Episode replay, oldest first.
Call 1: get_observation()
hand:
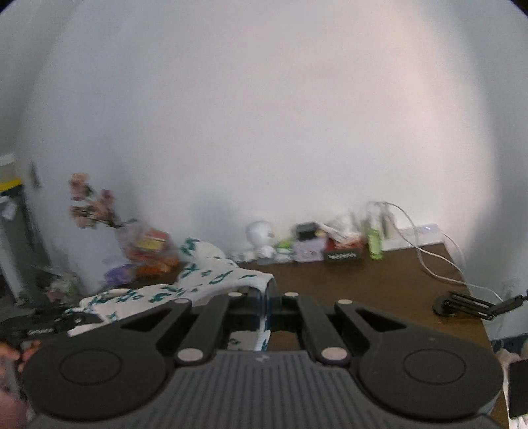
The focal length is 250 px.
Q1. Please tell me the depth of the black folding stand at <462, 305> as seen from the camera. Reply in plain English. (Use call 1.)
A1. The z-distance from the camera to the black folding stand at <462, 305> is 31 cm.

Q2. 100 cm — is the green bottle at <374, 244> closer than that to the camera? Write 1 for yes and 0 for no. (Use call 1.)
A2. 1

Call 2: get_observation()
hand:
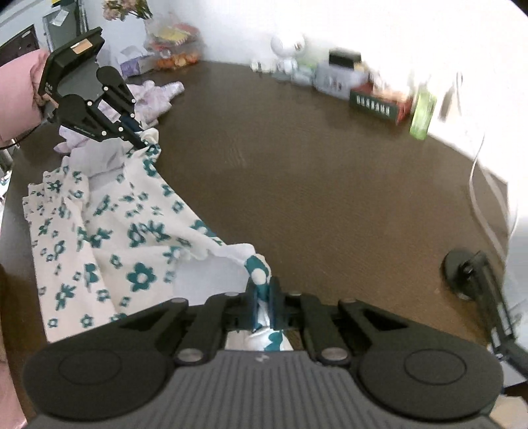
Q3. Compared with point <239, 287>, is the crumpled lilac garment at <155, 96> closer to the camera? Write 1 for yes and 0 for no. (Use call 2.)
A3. 0

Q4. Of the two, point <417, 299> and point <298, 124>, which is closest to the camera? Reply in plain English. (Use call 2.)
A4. Comparing point <417, 299> and point <298, 124>, the smaller distance from the camera belongs to point <417, 299>.

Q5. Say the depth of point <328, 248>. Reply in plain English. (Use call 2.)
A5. Point <328, 248> is at a depth of 22 cm.

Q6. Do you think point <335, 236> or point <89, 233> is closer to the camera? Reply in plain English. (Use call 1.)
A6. In the comparison between point <335, 236> and point <89, 233>, the closer to the camera is point <335, 236>.

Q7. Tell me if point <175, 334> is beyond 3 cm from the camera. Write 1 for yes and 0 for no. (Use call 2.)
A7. 1

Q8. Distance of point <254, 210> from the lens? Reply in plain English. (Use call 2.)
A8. Relative to the camera, point <254, 210> sits at a depth of 25 cm.

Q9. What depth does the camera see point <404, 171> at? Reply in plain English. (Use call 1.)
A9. Judging by eye, point <404, 171> is 57 cm from the camera.

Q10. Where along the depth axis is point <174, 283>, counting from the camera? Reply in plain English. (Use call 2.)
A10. The distance from the camera to point <174, 283> is 20 cm.

